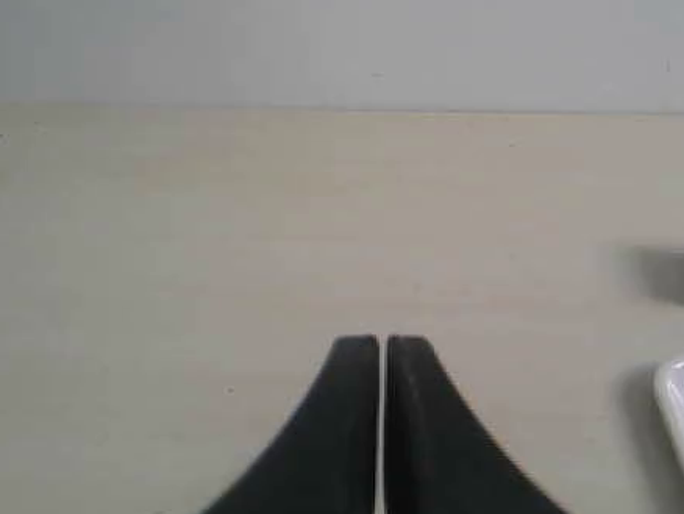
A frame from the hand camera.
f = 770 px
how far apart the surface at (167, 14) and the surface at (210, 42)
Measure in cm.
As the crow flies, the surface at (167, 14) to the surface at (210, 42) is 4.3 cm.
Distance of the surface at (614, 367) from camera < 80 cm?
yep
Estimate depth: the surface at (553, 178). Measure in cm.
The depth of the surface at (553, 178) is 58.3 cm.
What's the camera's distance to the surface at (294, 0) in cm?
The range from the camera to the surface at (294, 0) is 65.8 cm.
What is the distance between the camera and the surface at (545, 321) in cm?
The estimated depth of the surface at (545, 321) from the camera is 44.1 cm.
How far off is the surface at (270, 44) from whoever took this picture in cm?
From the viewpoint of this photo, the surface at (270, 44) is 68.5 cm away.
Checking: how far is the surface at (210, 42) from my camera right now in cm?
The estimated depth of the surface at (210, 42) from the camera is 68.9 cm.
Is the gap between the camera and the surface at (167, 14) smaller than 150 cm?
yep
